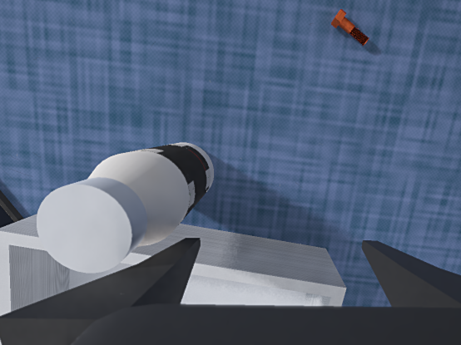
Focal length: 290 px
Determine the lateral and vertical displacement of the end effector required to align it with the bottle located at (123,205) in the gripper frame. 53 millimetres left, 34 millimetres up
I need to line up with the bolt located at (349,27). How far sideways? 45 millimetres right
In this image, is pixel (349,151) less than 43 millimetres from the tips of the fingers? Answer yes or no. no
Do I correct left or right to get aligned with pixel (165,15)? left
What's the camera depth reading for the bolt located at (349,27)? 182 millimetres
Please find the distance between pixel (289,48) and the gripper's fingertips. 130 millimetres
From the tips of the fingers, how far forward along the approach axis is pixel (165,15)? 76 millimetres
